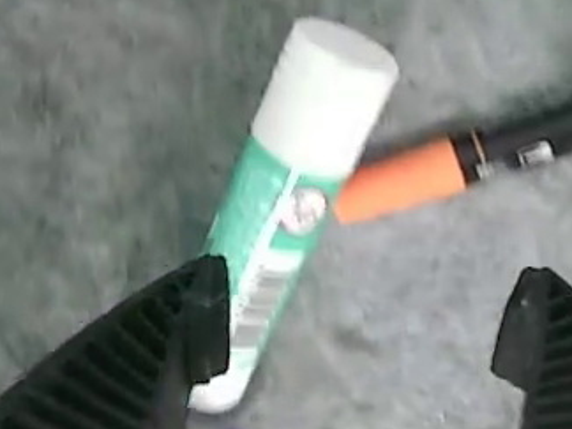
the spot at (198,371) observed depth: 12.2 cm
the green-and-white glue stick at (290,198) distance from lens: 14.4 cm
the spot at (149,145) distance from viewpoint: 15.9 cm
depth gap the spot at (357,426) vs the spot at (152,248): 2.8 cm
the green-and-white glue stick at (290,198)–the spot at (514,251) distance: 5.8 cm
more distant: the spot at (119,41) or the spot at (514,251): the spot at (514,251)
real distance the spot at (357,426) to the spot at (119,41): 11.0 cm
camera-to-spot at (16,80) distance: 15.1 cm
